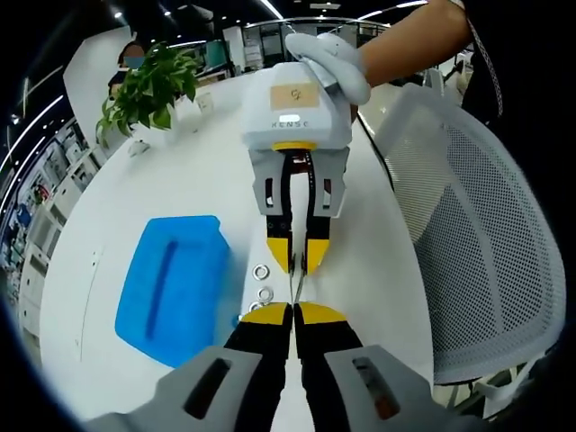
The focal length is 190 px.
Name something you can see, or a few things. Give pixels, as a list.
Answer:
- mesh chair (481, 238)

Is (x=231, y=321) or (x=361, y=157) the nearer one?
(x=231, y=321)

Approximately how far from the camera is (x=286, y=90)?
0.08 m

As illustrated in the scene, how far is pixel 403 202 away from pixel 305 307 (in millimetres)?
322

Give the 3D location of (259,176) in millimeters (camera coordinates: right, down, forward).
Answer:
(-29, -36, 167)

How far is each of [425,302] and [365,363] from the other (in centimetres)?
17.5

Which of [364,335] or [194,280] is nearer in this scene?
[364,335]

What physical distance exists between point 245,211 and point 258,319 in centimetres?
20.6

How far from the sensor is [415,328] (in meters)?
0.15

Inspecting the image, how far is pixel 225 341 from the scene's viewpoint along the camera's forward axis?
16.2cm

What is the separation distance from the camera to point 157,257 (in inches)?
8.53

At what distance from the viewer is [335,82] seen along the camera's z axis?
8.2cm

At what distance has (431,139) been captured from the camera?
24.6cm

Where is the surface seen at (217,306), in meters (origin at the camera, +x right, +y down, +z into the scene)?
(-0.085, 0.102, 0.187)

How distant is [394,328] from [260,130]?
212 millimetres

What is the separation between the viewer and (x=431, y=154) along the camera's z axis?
0.26 metres

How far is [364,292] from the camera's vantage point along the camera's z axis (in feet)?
0.60

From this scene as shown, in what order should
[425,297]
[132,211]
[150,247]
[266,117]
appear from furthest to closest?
[132,211]
[150,247]
[425,297]
[266,117]
